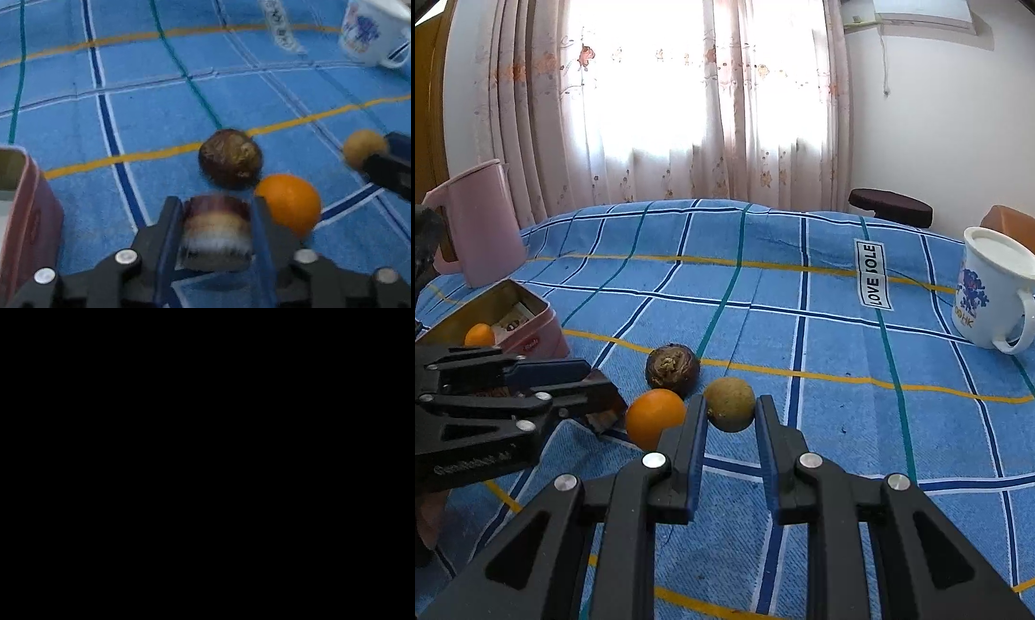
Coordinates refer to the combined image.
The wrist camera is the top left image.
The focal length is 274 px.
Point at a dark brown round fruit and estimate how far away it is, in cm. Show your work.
Pixel: (230, 159)
Edge pixels: (198, 159), (262, 159)
Apparent size = 262 − 198 = 64 px
Real size ≈ 3.8 cm
Depth = focal length × real size / apparent size = 274 × 3.8 / 64 = 16.3 cm
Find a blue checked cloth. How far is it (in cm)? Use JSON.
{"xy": [133, 63], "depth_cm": 24.5}
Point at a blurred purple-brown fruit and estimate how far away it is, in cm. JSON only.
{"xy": [216, 233], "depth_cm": 11.1}
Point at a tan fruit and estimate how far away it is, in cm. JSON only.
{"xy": [362, 146], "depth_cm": 13.1}
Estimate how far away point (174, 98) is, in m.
0.22
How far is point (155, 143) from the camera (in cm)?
18.1
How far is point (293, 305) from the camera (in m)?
0.06
